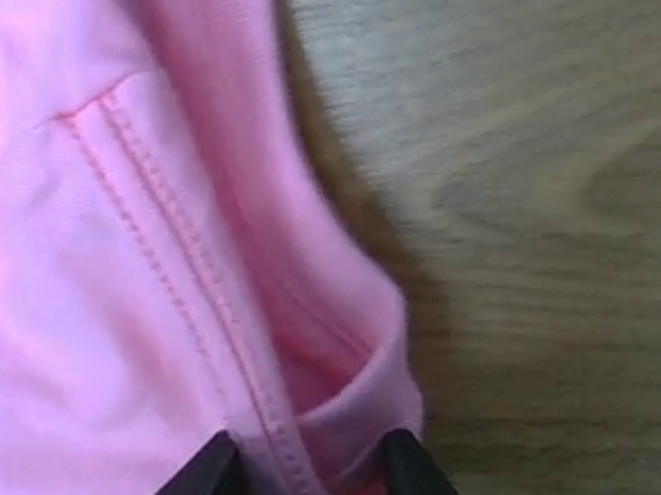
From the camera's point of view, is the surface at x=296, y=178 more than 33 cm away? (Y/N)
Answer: N
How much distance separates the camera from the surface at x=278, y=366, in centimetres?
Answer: Roughly 13.8 cm.
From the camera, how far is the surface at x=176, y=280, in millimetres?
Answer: I'd estimate 136 mm.
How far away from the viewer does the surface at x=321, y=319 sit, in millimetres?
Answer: It's about 144 mm away.
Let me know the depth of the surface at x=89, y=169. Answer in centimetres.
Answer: 13.8 cm or so.
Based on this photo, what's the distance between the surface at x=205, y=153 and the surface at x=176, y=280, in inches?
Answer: ~0.9 in
